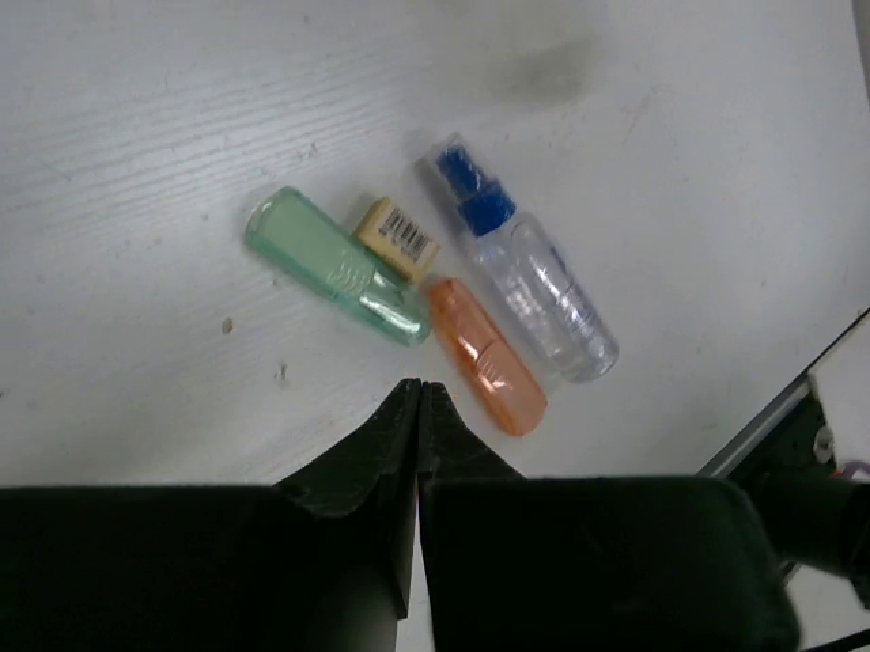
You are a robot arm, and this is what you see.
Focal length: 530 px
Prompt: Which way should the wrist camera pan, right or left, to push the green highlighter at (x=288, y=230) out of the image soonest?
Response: Right

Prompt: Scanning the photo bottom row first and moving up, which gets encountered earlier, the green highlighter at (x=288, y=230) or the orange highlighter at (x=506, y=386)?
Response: The orange highlighter

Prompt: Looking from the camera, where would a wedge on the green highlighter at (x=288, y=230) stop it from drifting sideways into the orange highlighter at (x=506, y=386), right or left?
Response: Right

